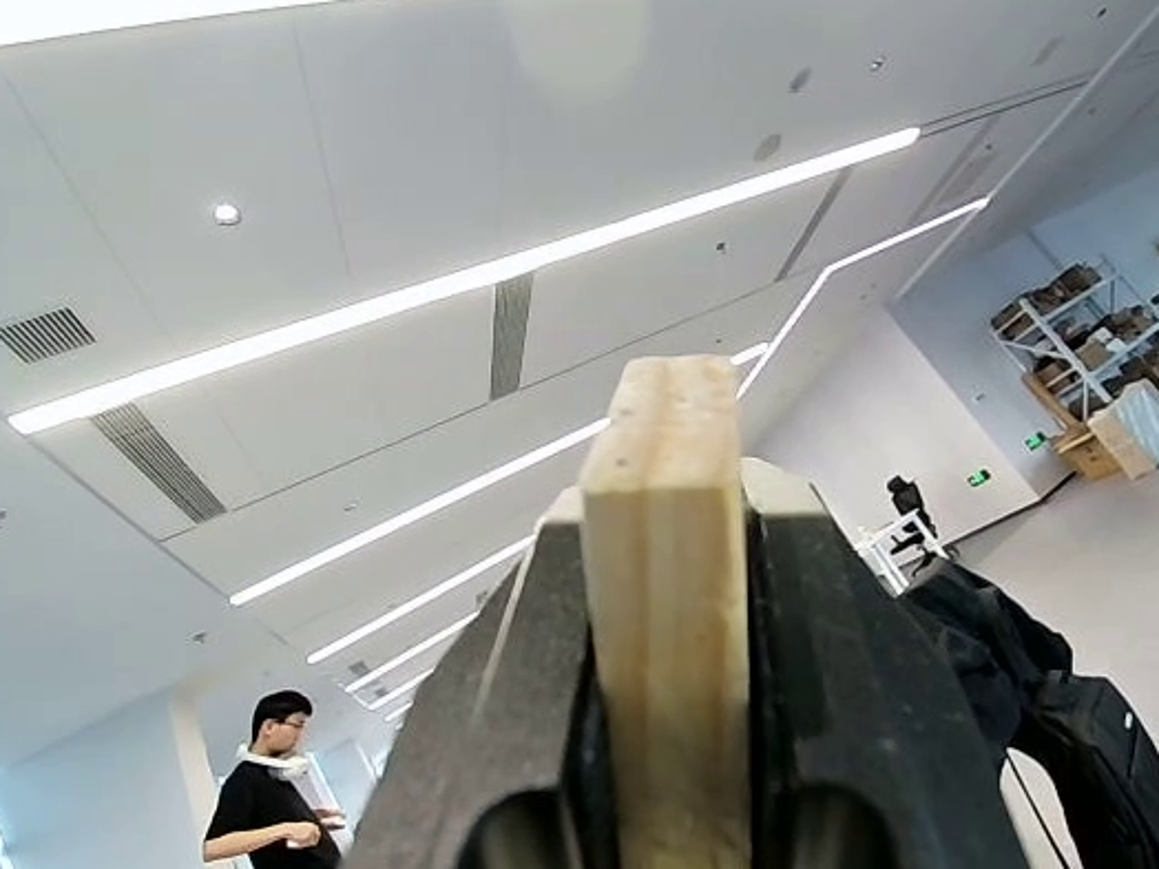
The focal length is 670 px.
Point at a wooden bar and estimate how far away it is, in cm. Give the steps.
Location: (662, 500)
Edges: (596, 657), (746, 651)
Size in pixels = √((746 - 596)² + (657 - 651)²) = 150 px
Real size ≈ 1.4 cm
Distance from the camera = focal length × real size / size in pixels = 670 × 1.4 / 150 = 6.3 cm
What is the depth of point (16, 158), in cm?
150.0
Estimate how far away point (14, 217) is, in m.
1.590
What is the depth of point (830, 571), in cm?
6.9
